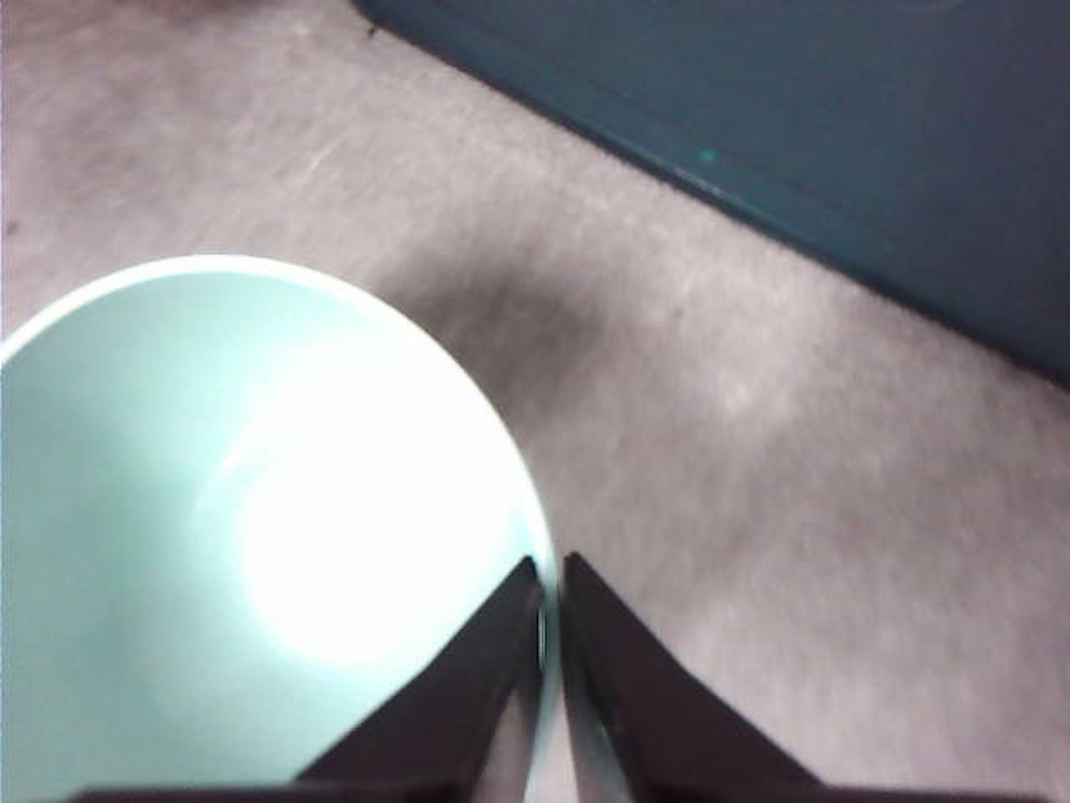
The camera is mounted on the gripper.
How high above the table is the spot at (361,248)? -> approximately 0.0cm
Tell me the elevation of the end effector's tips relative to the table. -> approximately 6.8cm
